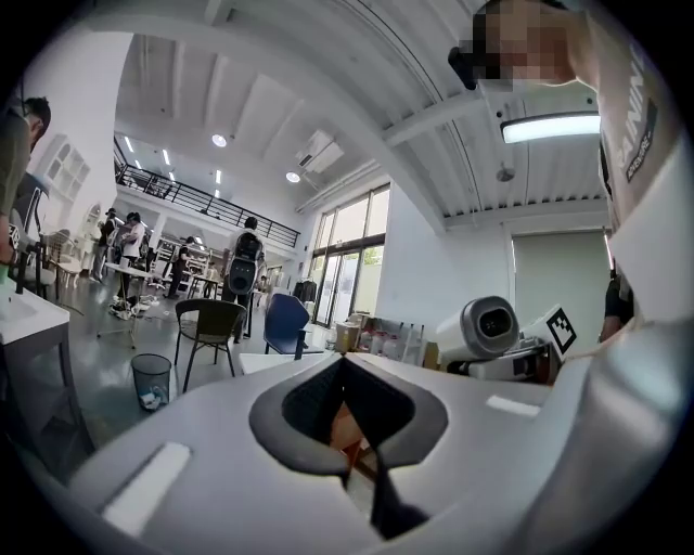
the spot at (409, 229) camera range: 11 ft
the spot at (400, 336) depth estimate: 8 ft
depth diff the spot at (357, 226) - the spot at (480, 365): 16 ft
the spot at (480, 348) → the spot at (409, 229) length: 12 ft
